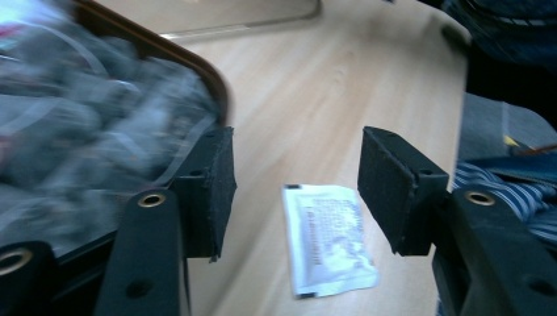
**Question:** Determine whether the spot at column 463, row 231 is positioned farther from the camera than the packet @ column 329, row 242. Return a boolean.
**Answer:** False

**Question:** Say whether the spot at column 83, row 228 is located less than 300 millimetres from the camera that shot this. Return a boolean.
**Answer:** True

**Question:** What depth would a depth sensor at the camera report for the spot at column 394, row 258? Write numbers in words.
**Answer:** One hundred seventy-six millimetres

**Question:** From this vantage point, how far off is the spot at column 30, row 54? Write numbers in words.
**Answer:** One hundred forty-one millimetres

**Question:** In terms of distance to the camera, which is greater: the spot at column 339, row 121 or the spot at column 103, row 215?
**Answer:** The spot at column 339, row 121

